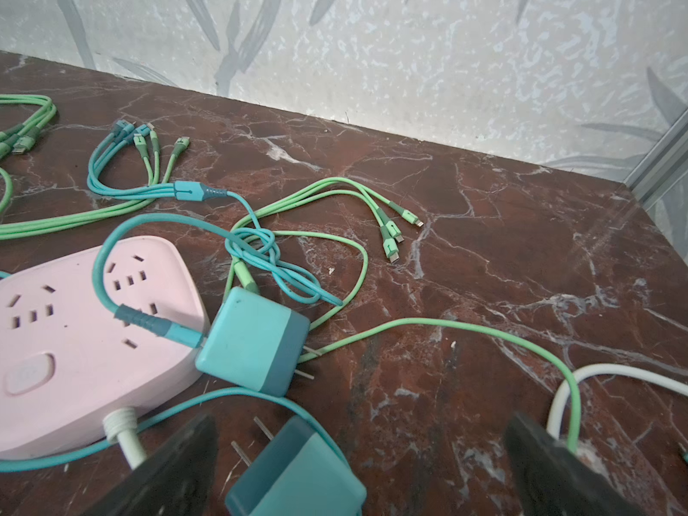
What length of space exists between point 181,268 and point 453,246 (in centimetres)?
21.4

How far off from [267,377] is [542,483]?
4.57 inches

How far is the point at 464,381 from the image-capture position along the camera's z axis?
18.2cm

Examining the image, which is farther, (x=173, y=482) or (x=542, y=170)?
(x=542, y=170)

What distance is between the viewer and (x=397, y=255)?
0.776 feet

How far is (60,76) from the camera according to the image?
394 mm

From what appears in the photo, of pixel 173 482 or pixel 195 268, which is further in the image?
pixel 195 268

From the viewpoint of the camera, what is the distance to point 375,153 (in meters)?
0.35

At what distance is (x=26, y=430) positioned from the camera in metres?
0.12

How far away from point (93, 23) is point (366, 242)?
1.604 ft

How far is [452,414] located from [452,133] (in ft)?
1.19

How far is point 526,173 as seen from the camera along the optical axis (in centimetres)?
35.8

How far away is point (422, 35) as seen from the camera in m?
0.35

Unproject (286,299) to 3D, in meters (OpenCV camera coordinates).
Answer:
(-0.040, 0.027, 0.210)

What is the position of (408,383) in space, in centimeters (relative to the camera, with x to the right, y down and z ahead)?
(4.0, 7.3, 17.8)

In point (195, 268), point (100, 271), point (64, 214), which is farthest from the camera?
point (64, 214)

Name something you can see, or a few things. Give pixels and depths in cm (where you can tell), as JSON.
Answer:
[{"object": "pink power strip", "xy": [57, 348], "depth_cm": 14.5}, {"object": "tangled cables", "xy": [263, 255]}, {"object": "tabletop", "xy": [513, 276], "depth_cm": 24.4}, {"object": "loose teal charger", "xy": [295, 477], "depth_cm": 12.2}]

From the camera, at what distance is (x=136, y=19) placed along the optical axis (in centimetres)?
40.2
